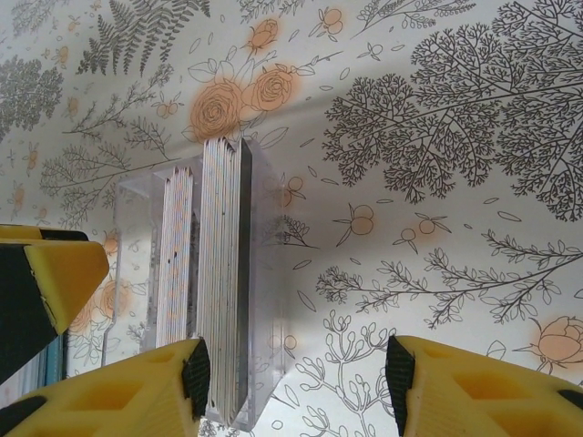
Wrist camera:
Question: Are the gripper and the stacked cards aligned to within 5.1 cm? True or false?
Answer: true

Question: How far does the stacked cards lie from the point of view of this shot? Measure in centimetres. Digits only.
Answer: 11.8

